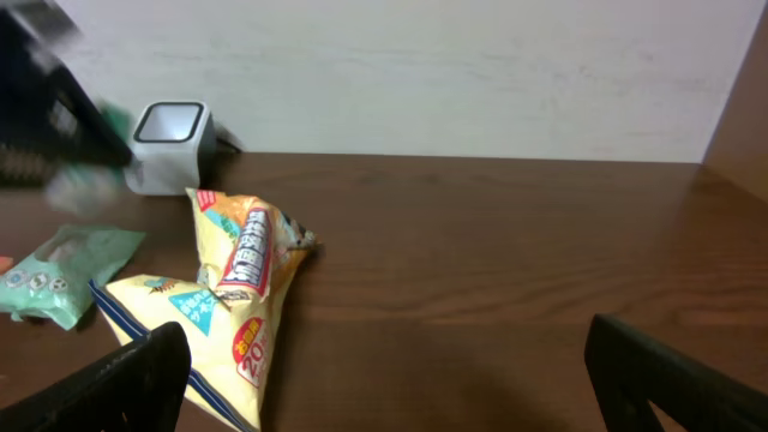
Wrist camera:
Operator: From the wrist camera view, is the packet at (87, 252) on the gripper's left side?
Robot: Yes.
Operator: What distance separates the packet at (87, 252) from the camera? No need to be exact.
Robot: ~0.33 meters.
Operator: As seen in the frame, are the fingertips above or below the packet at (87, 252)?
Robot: Below.
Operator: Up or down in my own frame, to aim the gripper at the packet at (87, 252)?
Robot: Down.
